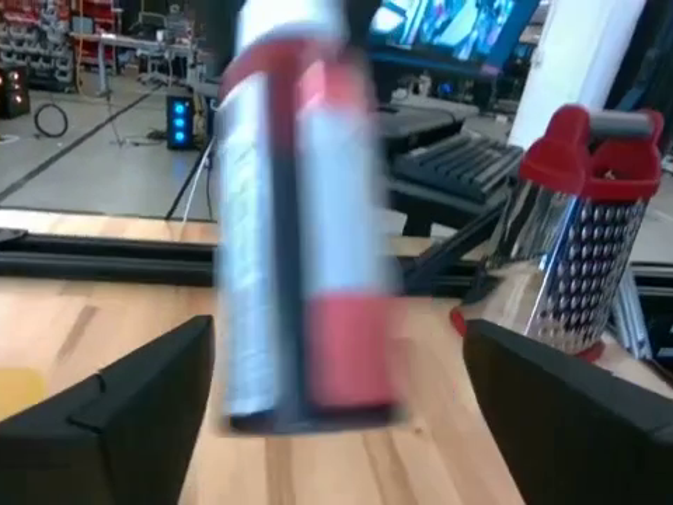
Find out if the point at (103,185) is farther than 700 centimetres from the camera
1: No
2: Yes
1
how far between the point at (428,157) and the point at (39,155)
1: 361.7 centimetres
2: 229.6 centimetres
1
If I'm looking through this camera, how far away is the point at (334,159)?
1: 4.9 centimetres
2: 8.4 centimetres
2
Where along the depth axis is the point at (428,157), counting from the camera?
1: 181.8 centimetres
2: 84.9 centimetres
2
Find the depth of the point at (328,420).
1: 22.7 centimetres
2: 12.8 centimetres
3: 7.2 centimetres
3
please estimate depth for the point at (654,75)
1: 46.6 centimetres
2: 100.1 centimetres
3: 215.1 centimetres
4: 462.2 centimetres
1
hey which is further back, the point at (7,198) or the point at (39,155)
1: the point at (7,198)
2: the point at (39,155)
2
